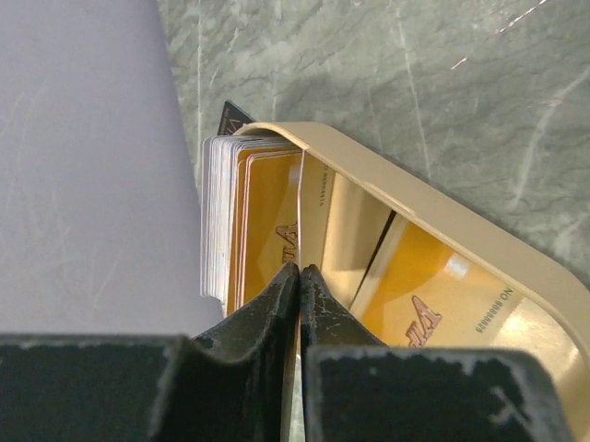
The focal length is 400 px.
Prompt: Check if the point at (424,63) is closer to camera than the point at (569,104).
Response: No

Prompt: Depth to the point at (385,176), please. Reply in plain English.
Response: Roughly 6.3 in.

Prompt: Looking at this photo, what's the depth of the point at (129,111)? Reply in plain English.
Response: Close to 11.8 in.

